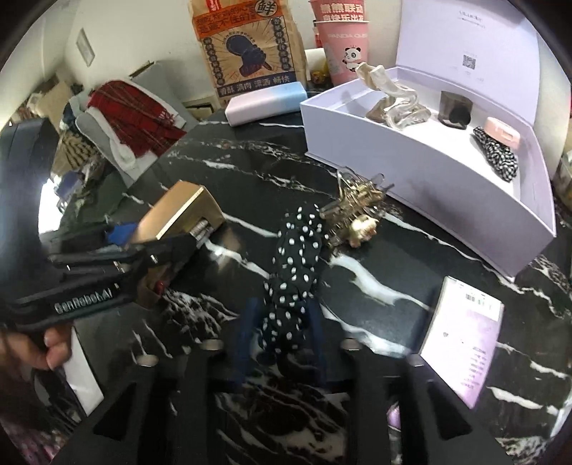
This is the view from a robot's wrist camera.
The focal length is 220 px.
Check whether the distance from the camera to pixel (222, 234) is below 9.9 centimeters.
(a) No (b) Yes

(a) No

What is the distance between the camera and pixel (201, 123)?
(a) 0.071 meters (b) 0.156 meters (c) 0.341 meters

(c) 0.341 meters

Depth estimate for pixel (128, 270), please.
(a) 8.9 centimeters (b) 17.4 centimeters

(a) 8.9 centimeters

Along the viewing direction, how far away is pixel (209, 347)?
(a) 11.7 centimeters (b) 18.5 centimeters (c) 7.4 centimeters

(c) 7.4 centimeters

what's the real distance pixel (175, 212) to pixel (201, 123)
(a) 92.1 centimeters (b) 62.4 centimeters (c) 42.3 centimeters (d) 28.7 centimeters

(d) 28.7 centimeters

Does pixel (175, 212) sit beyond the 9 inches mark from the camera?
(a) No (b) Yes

(a) No

